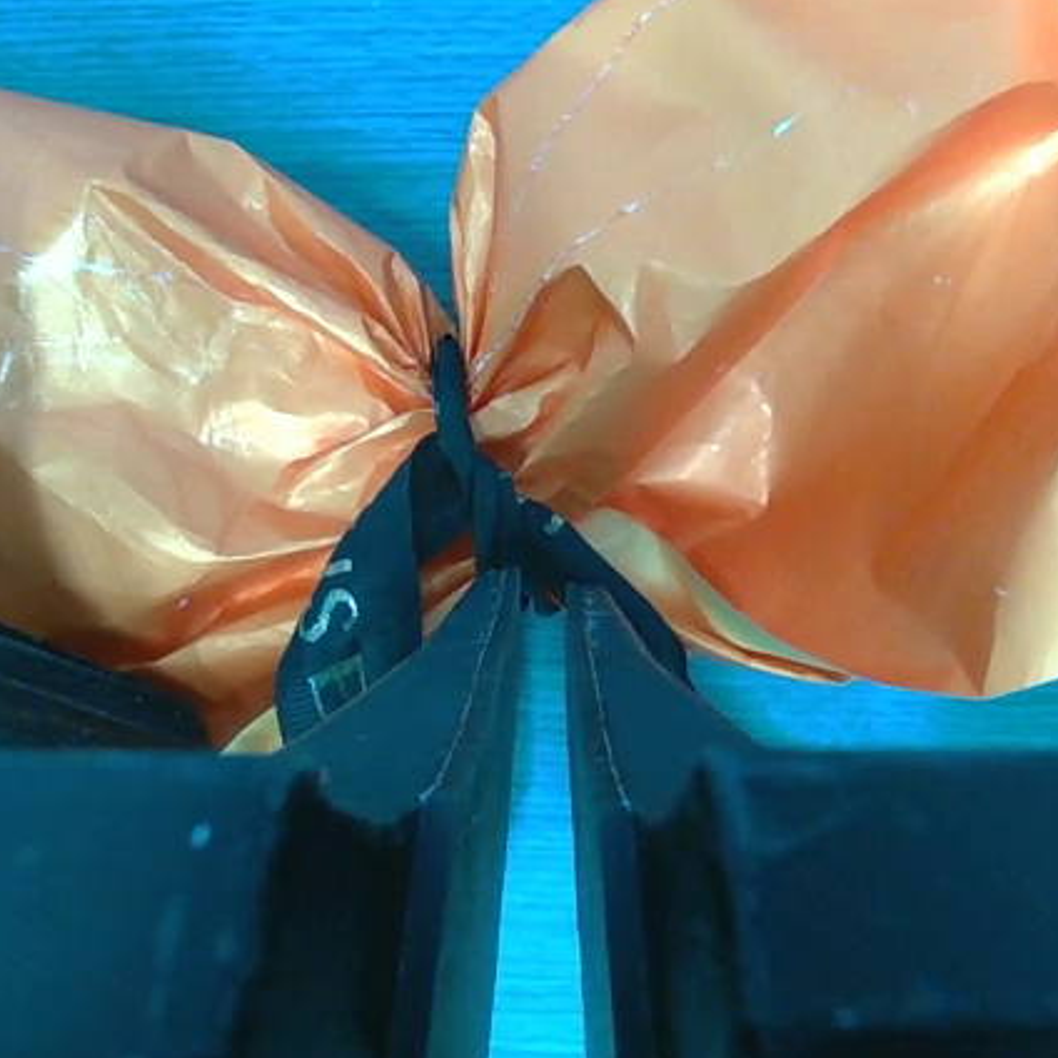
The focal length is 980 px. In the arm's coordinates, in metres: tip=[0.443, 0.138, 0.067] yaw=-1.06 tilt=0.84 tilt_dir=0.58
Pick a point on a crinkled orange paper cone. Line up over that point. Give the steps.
Crinkled orange paper cone: at (904, 280)
Going straight down, the gripper lands at: (539, 604)
Error right in the image ≈ 0.059 m
Error up in the image ≈ 0.053 m
Image right, in the arm's axes = (cos(yaw), sin(yaw)) = (cos(-1.06), sin(-1.06)) = (0.489, -0.872)
Image up, in the arm's axes = (-sin(yaw), cos(yaw)) = (0.872, 0.489)
Move = error right × image right + error up × image up = 0.059 × (0.489, -0.872) + 0.053 × (0.872, 0.489) = (0.075, -0.026) m
Target = tip + move = (0.443, 0.138) + (0.075, -0.026) = (0.518, 0.112) m
Distance to move = √(0.075² + (-0.026)²) = 0.079 m
Lined up before the move (within 0.02 m)? 0.079 ≥ 0.02, so no
